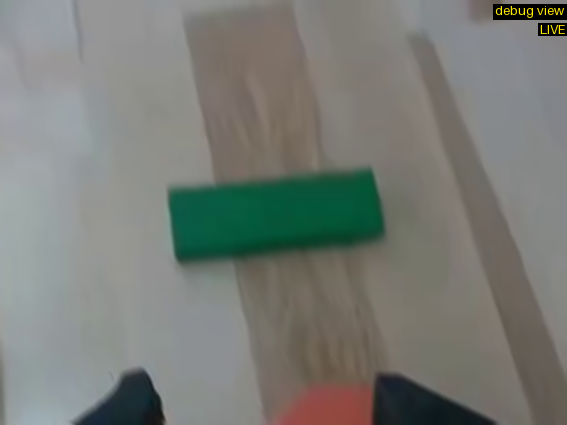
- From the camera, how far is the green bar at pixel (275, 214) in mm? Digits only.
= 217
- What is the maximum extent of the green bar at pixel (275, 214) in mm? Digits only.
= 74
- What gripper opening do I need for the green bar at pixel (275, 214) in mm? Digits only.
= 27
